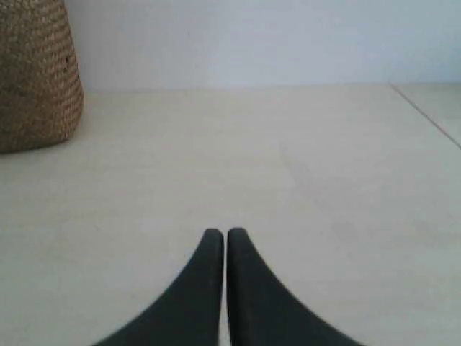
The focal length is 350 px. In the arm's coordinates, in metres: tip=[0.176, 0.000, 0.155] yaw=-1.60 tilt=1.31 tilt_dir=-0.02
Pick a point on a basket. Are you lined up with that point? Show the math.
Basket: at (37, 73)
Where the gripper would land, going straight down: below the image
Error right in the image ≈ -0.241 m
Error up in the image ≈ 0.355 m
Image right, in the arm's axes = (cos(yaw), sin(yaw)) = (cos(-1.60), sin(-1.60)) = (-0.029, -1.000)
Image up, in the arm's axes = (-sin(yaw), cos(yaw)) = (1.000, -0.029)
Move = error right × image right + error up × image up = -0.241 × (-0.029, -1.000) + 0.355 × (1.000, -0.029) = (0.362, 0.231) m
Goal = tip + move = (0.176, 0.000) + (0.362, 0.231) = (0.538, 0.231) m
Length of the move = √(0.362² + 0.231²) = 0.429 m
Lined up (within 0.02 m)? 0.429 ≥ 0.02, so no
